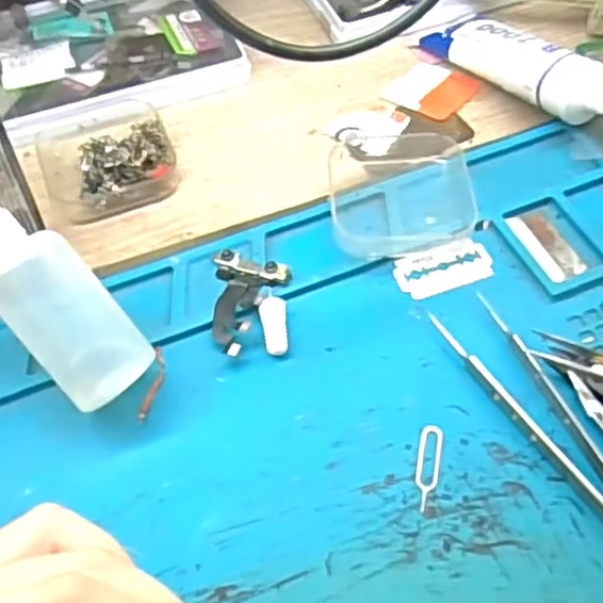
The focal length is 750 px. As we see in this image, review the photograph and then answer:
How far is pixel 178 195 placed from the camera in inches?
14.19

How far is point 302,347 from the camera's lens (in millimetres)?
304

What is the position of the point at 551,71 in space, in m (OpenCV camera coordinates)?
(0.118, -0.109, 0.352)

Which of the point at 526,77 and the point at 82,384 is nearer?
the point at 82,384

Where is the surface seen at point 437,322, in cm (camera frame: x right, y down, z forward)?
(5.6, 0.8, 30.7)

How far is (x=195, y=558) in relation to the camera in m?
0.258

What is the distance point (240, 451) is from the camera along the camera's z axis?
0.279 meters

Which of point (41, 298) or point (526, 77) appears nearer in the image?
point (41, 298)

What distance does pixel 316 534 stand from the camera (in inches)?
10.25

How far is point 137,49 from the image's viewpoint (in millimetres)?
412

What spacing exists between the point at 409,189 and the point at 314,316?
83mm

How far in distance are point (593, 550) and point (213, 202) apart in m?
0.220

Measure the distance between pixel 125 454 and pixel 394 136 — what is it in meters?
0.205

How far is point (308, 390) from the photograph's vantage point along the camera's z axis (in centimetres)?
29.5

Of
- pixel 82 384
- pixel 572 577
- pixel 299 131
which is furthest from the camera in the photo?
pixel 299 131

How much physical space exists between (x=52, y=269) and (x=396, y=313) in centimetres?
13.7

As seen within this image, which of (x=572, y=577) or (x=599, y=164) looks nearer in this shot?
(x=572, y=577)

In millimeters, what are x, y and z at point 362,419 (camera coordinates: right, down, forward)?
(23, 45, 286)

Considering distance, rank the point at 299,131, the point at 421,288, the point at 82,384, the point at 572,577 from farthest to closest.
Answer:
the point at 299,131 > the point at 421,288 > the point at 82,384 > the point at 572,577

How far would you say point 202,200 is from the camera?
36.0 centimetres

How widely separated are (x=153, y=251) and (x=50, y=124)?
3.79 inches

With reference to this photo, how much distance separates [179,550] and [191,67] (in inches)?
10.32

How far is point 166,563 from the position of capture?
0.258m
